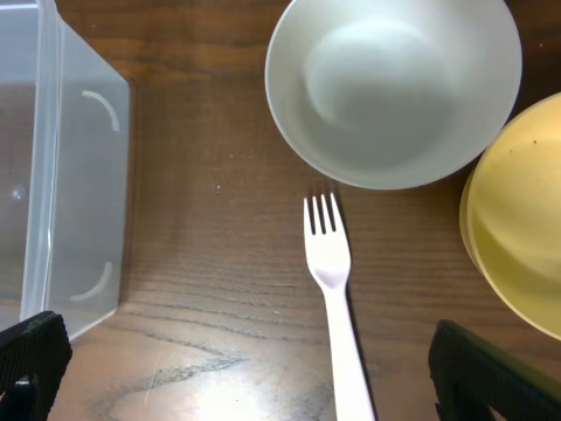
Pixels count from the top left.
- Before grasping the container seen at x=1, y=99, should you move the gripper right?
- no
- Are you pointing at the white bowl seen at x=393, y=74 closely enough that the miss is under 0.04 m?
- no
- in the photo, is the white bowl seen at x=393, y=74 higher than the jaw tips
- yes
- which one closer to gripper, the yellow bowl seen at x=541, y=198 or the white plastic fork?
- the white plastic fork
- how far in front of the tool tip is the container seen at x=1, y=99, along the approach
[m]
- ~0.211 m
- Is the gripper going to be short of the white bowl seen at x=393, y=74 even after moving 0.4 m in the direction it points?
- no
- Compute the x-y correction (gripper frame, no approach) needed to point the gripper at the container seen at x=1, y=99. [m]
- left 0.178 m, then up 0.029 m
